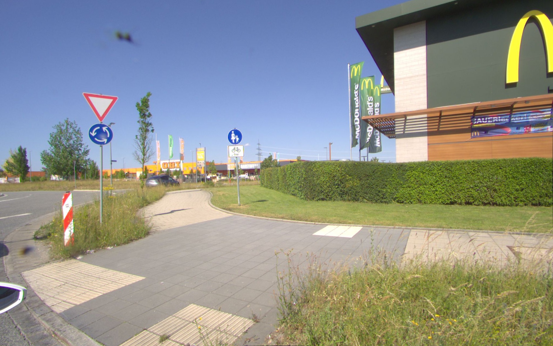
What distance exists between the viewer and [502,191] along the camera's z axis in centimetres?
866

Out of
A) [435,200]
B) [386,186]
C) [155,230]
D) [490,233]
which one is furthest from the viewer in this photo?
[386,186]

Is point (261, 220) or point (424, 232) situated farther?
point (261, 220)

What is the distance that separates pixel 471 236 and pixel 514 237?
71 centimetres

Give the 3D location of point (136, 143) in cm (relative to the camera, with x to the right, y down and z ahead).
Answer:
(-887, -211, 1793)

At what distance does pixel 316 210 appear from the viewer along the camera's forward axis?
31.3 feet

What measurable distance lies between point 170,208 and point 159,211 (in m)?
0.79

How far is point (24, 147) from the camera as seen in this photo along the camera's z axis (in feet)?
164

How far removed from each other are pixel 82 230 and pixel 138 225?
137 centimetres

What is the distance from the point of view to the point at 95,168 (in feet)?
206

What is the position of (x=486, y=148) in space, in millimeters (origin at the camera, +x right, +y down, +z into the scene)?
(10158, -1392, 13709)

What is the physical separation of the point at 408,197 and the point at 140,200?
35.0 feet

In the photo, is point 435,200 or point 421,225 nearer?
point 421,225

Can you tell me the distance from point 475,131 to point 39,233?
17.5 meters

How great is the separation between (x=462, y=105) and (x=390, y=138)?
11151 millimetres

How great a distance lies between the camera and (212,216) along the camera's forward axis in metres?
9.22

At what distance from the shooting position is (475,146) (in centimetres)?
1390

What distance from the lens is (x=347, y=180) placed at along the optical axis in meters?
11.3

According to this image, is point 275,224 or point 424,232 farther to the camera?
point 275,224

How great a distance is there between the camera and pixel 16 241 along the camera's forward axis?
6301mm

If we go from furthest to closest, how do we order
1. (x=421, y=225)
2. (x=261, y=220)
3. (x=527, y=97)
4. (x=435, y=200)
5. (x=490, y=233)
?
(x=527, y=97)
(x=435, y=200)
(x=261, y=220)
(x=421, y=225)
(x=490, y=233)

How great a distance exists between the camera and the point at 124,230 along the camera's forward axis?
6.19 metres

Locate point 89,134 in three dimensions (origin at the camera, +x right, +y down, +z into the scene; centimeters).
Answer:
(-519, -117, 781)
